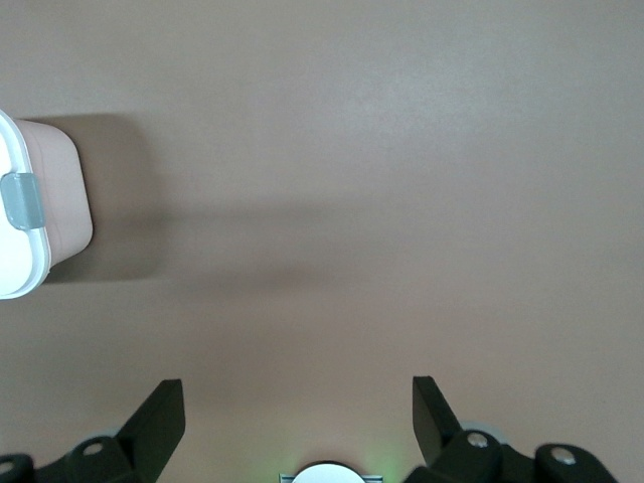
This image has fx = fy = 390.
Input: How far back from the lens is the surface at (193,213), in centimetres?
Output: 59.5 centimetres
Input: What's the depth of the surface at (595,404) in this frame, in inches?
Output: 24.8 inches
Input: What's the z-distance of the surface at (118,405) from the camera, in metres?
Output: 0.688 metres
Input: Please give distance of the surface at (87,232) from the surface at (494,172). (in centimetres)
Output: 60.7 centimetres
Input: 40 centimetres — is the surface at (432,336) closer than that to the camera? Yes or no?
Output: No
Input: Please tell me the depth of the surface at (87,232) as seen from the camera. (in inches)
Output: 22.9 inches
